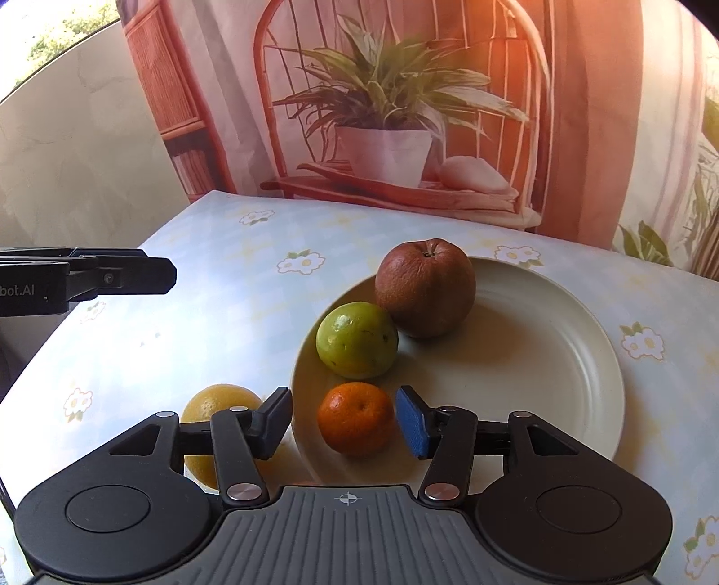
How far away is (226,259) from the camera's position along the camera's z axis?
34.9 centimetres

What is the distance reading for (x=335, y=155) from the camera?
0.464m

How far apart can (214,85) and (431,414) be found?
0.592 m

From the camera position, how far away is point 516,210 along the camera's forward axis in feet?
1.239

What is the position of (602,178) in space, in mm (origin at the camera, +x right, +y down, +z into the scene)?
(309, -162, 288)

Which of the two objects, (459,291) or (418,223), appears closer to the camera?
(459,291)

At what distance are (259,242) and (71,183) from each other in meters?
0.791

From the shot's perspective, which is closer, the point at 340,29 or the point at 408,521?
the point at 408,521

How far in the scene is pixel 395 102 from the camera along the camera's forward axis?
0.354 m

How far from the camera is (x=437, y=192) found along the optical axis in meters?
0.415

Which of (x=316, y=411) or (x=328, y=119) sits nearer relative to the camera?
(x=316, y=411)

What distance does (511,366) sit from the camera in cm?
19.2

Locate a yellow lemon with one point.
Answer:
[211, 405]

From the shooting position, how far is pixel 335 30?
30.7 centimetres

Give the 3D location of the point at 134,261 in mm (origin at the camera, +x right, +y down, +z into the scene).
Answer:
(-98, -25, 135)

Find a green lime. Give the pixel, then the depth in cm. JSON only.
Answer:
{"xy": [357, 340], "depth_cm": 18.5}

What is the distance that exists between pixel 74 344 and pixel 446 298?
0.399 m

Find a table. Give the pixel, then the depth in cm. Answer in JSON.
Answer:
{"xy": [202, 315], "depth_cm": 29.0}

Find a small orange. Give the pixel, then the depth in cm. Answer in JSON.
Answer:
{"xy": [355, 416], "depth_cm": 16.1}

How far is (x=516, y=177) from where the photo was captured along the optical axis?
347 millimetres

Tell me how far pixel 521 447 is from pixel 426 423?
3.3cm
